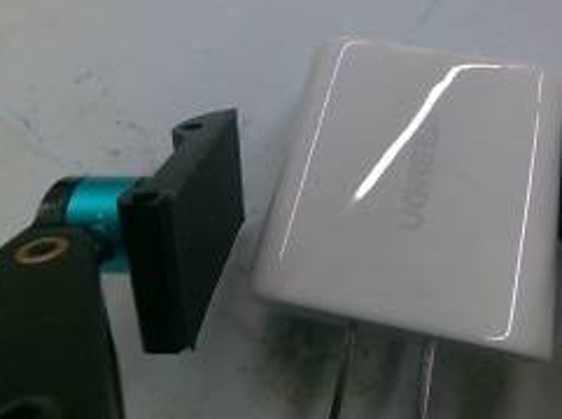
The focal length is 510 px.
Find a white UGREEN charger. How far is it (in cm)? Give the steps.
Pixel: (409, 238)
Opposite edges: (398, 327), (453, 53)
Apparent size = sqrt((453 - 398)^2 + (327 - 53)^2) = 279 px
Real size: about 4.4 cm
Distance from the camera = focal length * real size / apparent size = 510 * 4.4 / 279 = 8.0 cm
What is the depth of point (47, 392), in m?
0.04
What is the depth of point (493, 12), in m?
0.13
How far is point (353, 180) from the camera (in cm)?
7.4
